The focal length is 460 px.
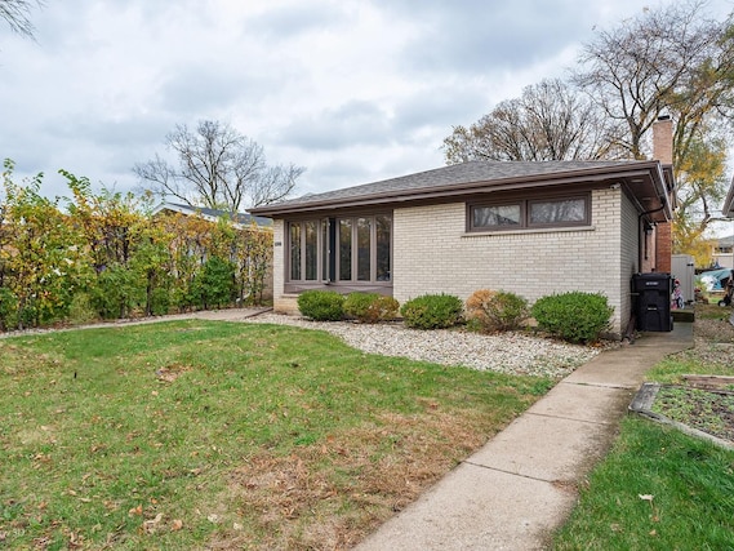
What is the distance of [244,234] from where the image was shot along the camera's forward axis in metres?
13.5

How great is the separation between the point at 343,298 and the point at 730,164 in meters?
24.4

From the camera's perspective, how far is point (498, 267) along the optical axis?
919cm

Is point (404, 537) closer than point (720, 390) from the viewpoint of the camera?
Yes

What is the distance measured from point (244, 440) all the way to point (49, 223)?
7452 mm

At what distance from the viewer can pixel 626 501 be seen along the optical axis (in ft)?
8.12

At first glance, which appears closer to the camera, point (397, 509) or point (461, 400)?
point (397, 509)

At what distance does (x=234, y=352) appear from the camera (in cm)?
592

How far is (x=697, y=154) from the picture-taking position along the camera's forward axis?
76.9 ft

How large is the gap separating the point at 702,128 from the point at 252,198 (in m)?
27.4

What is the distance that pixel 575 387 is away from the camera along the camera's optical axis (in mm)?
4908

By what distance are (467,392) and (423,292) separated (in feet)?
18.3

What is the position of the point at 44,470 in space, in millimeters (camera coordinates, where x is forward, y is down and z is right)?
(2896, 1271, -2106)

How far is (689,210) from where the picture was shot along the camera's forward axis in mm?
27663

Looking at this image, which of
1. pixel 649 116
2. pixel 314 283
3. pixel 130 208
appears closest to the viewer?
pixel 130 208

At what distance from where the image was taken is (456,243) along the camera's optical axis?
9.71m

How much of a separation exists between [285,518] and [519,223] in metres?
7.81

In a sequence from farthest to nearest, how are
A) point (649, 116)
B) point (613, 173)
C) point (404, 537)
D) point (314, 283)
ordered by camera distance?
point (649, 116) > point (314, 283) > point (613, 173) > point (404, 537)

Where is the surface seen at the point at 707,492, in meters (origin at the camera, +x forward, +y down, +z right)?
(2.53, 1.17, 1.84)

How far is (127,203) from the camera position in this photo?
1002 cm

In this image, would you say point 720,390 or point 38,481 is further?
point 720,390

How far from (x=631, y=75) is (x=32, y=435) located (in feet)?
89.2

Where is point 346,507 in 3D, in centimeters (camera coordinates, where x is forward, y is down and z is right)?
(249, 127, -12)
